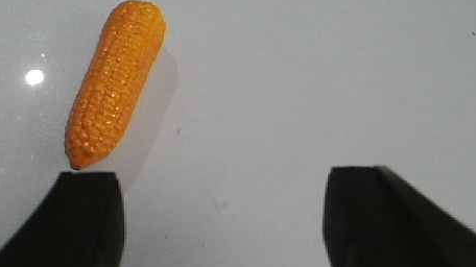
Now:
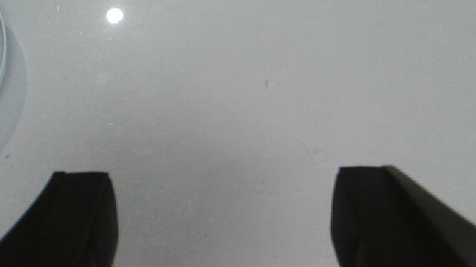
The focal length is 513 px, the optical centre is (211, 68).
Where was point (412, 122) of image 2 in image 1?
[321, 177]
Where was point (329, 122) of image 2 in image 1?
[238, 174]
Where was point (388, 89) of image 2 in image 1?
[298, 143]
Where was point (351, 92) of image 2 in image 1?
[262, 144]
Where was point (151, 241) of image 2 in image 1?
out of view
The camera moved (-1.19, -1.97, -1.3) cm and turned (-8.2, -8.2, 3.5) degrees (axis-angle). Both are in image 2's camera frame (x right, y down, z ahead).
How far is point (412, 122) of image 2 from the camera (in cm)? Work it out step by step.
Match in image 1: (321, 177)
Lens distortion: small
Corrected for the turn = (321, 177) rotated by (8.2, 8.2, -3.5) degrees = (402, 96)
Shift in y = 96 − 122 = -26 px
Pixels from centre = 96 − 68 = 28 px
Depth = (focal length × move down − pixels from centre × move ahead) / shift = (513 × (-1.97) − 28 × (-1.3)) / (-26) = (-1010.61 − (-36.4)) / (-26) = -974.21 / (-26) = 37.5 cm
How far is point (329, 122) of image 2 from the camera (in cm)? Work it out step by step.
Match in image 1: (238, 174)
Lens distortion: small
Corrected for the turn = (238, 174) rotated by (8.2, 8.2, -3.5) degrees = (316, 96)
Shift in y = 96 − 122 = -26 px
Pixels from centre = 96 − 68 = 28 px
Depth = (focal length × move down − pixels from centre × move ahead) / shift = (513 × (-1.97) − 28 × (-1.3)) / (-26) = (-1010.61 − (-36.4)) / (-26) = -974.21 / (-26) = 37.5 cm
